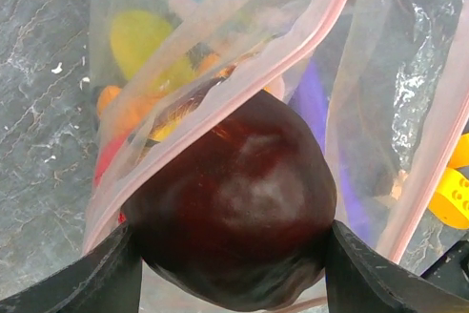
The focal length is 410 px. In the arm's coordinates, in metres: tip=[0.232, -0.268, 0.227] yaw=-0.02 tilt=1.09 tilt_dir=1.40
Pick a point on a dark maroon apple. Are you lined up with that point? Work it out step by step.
Dark maroon apple: pixel (229, 214)
Where the gripper would land if it went straight down: (237, 231)
Offset right in the image ≈ -0.011 m
Offset up in the image ≈ 0.003 m
Image right, in the arm's axes = (cos(yaw), sin(yaw)) = (cos(-0.02), sin(-0.02)) = (1.000, -0.020)
Image up, in the arm's axes = (-sin(yaw), cos(yaw)) = (0.020, 1.000)
Move = offset right × image right + offset up × image up = -0.011 × (1.000, -0.020) + 0.003 × (0.020, 1.000) = (-0.011, 0.003) m
Goal = tip + move = (0.232, -0.268) + (-0.011, 0.003) = (0.221, -0.265) m
Distance to move = √((-0.011)² + 0.003²) = 0.011 m
Lined up (within 0.02 m)? 0.011 < 0.02, so yes
